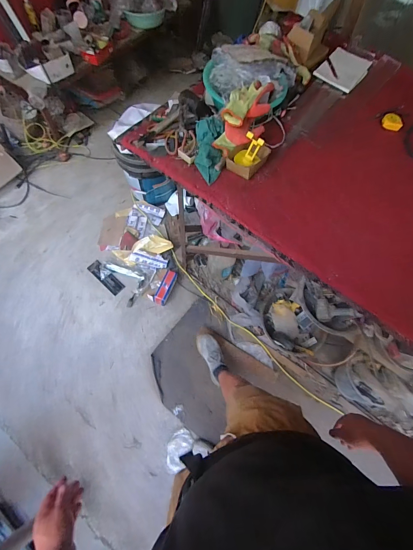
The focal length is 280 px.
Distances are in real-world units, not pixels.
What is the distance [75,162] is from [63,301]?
1068mm

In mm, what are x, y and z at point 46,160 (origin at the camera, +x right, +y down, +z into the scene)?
(-1183, -844, 2048)

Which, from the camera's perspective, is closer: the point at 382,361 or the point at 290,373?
the point at 382,361

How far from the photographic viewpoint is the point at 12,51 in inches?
71.72

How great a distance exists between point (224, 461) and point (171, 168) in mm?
894

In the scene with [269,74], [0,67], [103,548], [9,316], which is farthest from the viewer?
[0,67]

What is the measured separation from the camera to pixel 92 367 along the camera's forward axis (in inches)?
59.03

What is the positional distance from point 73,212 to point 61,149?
63.4 cm

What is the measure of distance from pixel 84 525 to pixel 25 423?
54.6 cm

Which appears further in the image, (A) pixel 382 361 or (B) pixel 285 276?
(B) pixel 285 276

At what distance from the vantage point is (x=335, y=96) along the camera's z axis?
120.5 cm

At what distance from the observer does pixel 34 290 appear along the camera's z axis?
1656 mm

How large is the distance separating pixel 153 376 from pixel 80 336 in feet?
1.549

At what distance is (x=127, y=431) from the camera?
139.5cm

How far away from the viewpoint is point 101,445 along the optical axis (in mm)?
1362

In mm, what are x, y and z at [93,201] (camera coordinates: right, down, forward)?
(-775, -506, 1906)

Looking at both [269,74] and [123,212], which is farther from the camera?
[123,212]

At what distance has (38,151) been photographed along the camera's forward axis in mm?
2106

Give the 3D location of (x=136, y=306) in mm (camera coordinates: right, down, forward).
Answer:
(-414, 189, 1637)

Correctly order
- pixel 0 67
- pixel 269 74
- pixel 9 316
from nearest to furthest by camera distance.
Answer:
1. pixel 269 74
2. pixel 9 316
3. pixel 0 67

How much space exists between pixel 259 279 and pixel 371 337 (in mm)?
647

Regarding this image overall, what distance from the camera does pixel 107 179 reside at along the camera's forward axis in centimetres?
199.3

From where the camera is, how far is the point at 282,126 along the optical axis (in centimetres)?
110.5
